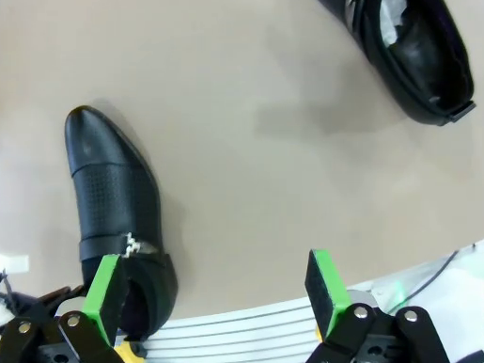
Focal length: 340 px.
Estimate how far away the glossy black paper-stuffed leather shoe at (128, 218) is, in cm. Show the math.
Actual size ≈ 9.1 cm
Edges: (81, 228), (160, 212)
Apparent size = √((160 − 81)² + (228 − 212)²) = 81 px
Distance from the camera = focal length × actual size ÷ apparent size = 340 × 9.1 ÷ 81 = 38.2 cm
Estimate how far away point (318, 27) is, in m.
0.296
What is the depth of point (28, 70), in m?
0.401
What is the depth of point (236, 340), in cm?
61.4
